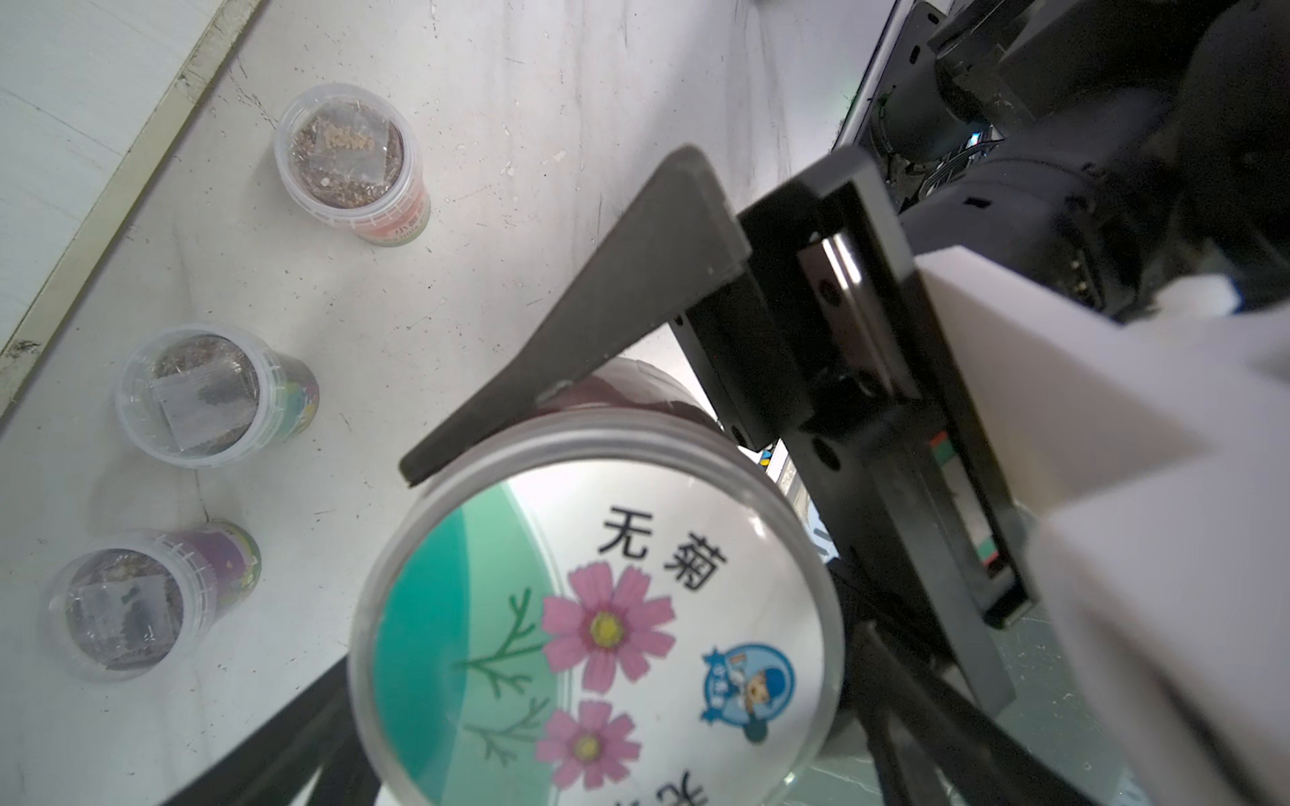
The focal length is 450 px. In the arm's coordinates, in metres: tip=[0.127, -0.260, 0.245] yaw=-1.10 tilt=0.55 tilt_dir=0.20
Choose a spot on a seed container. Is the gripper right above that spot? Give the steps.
Seed container: at (592, 627)
Spot straight below the gripper: (635, 653)
Offset right in the image ≈ -0.011 m
Offset up in the image ≈ 0.014 m
Image right, in the arm's axes = (cos(yaw), sin(yaw)) = (cos(-1.10), sin(-1.10)) = (0.454, -0.891)
Image up, in the arm's axes = (-sin(yaw), cos(yaw)) = (0.891, 0.454)
Move = offset right × image right + offset up × image up = -0.011 × (0.454, -0.891) + 0.014 × (0.891, 0.454) = (0.007, 0.016) m
Target = tip + move = (0.127, -0.260) + (0.007, 0.016) = (0.134, -0.244) m
Length of the move = √(0.007² + 0.016²) = 0.017 m
Lined up (within 0.02 m)? 0.017 < 0.02, so yes
